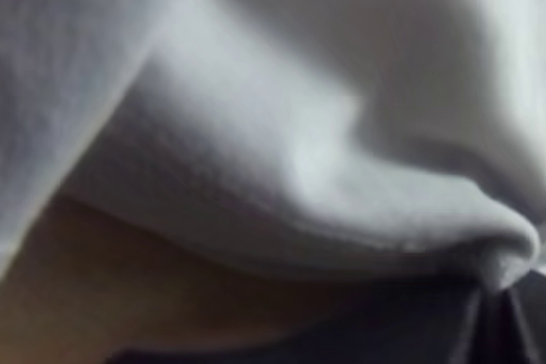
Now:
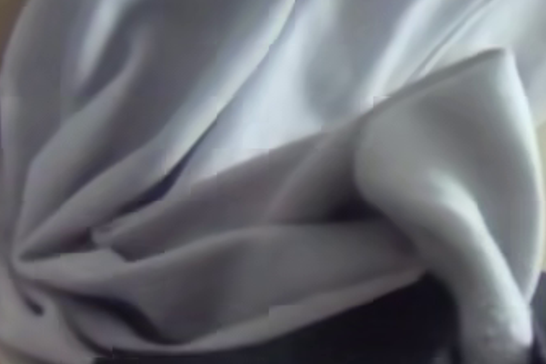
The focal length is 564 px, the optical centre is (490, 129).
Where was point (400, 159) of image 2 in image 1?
moved
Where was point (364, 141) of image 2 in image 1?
moved
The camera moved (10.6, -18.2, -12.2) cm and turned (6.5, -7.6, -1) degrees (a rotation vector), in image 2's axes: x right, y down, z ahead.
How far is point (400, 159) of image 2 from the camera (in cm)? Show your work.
Same point in image 1: it moved, so can't triangulate
Depth by eye ≈ 8.6 cm
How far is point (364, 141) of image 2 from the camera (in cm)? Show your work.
Same point in image 1: it moved, so can't triangulate
Depth by eye ≈ 8.6 cm
